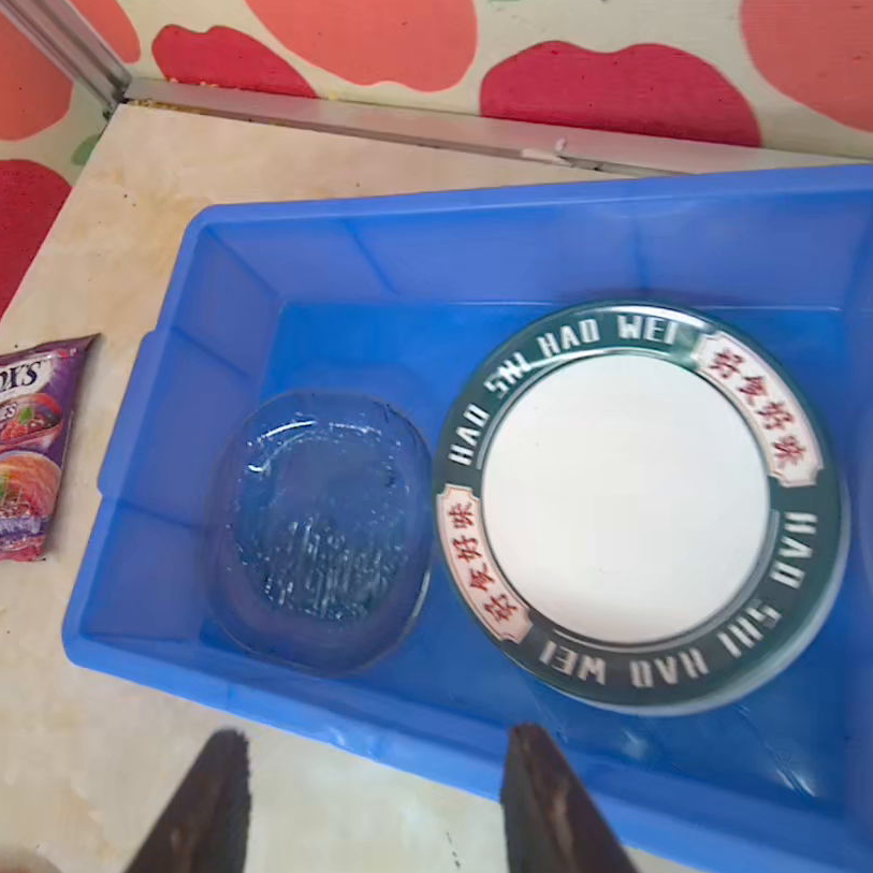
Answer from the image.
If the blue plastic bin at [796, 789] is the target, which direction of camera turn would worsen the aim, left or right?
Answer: left
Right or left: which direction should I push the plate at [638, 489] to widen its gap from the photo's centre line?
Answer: right
